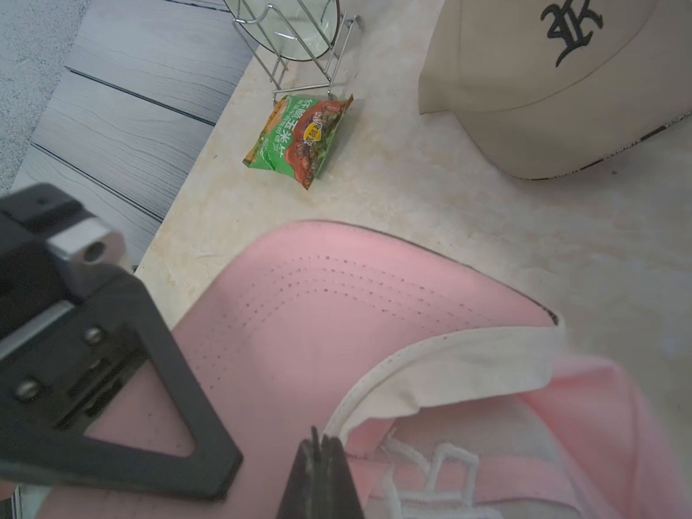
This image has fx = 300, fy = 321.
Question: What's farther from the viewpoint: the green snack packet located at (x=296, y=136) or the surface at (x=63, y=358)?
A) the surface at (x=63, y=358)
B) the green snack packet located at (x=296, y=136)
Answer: B)

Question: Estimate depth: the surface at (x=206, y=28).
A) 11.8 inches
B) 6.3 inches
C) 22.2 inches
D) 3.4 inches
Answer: C)

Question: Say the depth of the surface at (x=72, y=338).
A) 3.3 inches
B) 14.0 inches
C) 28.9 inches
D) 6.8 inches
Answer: A)

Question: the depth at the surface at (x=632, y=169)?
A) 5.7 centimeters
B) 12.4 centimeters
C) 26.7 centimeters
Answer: C)

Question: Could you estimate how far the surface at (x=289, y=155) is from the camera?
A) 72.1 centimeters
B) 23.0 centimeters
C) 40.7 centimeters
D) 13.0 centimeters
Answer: C)

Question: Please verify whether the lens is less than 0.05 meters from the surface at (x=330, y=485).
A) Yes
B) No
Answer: B)

